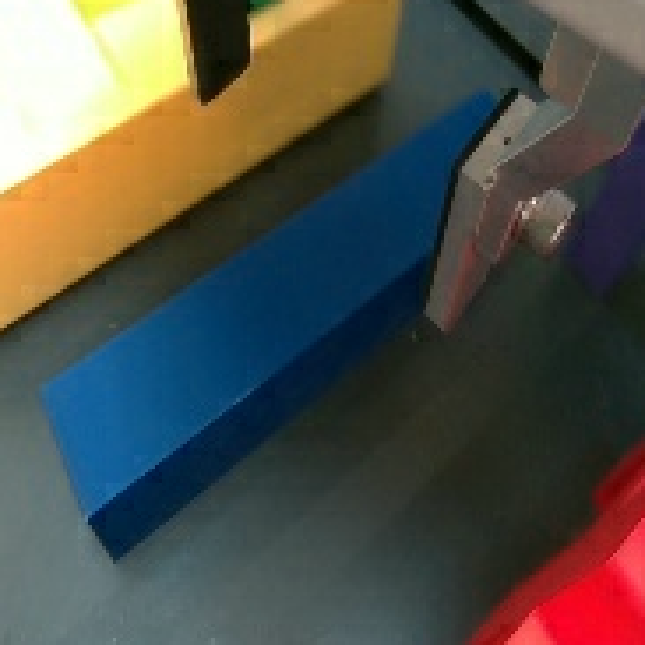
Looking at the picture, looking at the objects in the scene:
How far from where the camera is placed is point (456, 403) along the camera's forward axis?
0.22 meters

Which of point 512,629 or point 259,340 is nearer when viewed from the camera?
point 512,629

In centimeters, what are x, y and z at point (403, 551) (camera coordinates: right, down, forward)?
(2.8, 5.9, 19.5)

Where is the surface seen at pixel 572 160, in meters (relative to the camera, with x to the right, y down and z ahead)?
(0.047, -0.023, 0.104)

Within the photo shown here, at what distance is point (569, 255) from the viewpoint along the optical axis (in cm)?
25.0

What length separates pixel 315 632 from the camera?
0.598 ft

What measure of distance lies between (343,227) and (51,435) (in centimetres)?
12.3

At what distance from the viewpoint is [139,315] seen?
0.730 ft

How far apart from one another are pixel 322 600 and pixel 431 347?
87mm

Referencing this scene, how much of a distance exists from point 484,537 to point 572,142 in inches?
5.03

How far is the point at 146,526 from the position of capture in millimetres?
184

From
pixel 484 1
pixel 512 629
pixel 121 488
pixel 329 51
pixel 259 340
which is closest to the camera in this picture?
pixel 512 629

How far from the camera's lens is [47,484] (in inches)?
7.56

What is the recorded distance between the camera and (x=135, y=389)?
0.17 metres

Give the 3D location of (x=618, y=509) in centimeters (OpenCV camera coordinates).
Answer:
(7.0, 3.3, 13.6)

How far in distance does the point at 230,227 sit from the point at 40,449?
0.338ft

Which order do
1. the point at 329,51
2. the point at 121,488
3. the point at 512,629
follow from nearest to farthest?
1. the point at 512,629
2. the point at 121,488
3. the point at 329,51

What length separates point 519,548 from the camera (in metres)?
0.20

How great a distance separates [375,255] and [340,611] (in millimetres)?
92

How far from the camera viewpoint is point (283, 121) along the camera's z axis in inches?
9.89

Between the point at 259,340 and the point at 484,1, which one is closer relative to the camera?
the point at 259,340
